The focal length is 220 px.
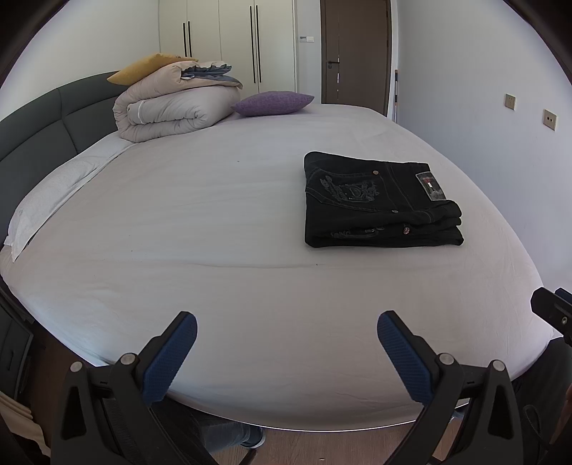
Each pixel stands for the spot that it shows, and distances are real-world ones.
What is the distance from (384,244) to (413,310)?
102 millimetres

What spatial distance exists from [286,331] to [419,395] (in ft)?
0.507

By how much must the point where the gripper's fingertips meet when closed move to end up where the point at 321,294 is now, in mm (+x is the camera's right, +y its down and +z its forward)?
(39, 16, 104)

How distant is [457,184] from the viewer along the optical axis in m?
0.444

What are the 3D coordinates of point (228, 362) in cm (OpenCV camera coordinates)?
(-5.2, 10.4, 18.1)

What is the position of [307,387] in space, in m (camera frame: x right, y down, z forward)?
(0.019, 0.118, 0.163)

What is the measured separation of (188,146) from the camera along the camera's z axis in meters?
0.673

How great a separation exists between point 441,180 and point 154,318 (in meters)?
0.644

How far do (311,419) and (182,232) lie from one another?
30.4 centimetres

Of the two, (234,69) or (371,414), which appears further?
(234,69)

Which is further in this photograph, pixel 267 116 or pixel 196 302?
pixel 267 116

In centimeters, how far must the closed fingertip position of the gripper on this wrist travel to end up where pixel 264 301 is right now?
10.5

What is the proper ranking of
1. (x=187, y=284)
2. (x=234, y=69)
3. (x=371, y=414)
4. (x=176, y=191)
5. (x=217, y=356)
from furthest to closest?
(x=234, y=69), (x=176, y=191), (x=187, y=284), (x=217, y=356), (x=371, y=414)

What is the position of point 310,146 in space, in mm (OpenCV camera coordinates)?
(70, -286, 586)

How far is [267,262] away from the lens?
0.272 m

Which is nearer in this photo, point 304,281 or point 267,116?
point 304,281

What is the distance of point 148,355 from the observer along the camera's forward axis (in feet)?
0.226

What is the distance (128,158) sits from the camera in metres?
0.722

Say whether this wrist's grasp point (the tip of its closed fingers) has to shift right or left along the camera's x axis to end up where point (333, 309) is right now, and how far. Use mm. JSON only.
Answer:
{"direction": "right", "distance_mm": 49}

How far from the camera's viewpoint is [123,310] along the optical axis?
215 mm

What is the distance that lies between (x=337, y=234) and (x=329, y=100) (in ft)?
10.466

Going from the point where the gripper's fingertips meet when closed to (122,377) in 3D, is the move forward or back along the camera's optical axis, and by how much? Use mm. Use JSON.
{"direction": "back", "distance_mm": 77}

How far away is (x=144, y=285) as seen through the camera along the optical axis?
0.804 feet

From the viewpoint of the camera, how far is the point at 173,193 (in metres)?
0.422

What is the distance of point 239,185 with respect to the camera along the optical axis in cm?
42.4

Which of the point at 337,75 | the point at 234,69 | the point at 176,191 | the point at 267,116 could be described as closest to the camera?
the point at 176,191

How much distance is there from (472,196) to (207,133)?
3.012 ft
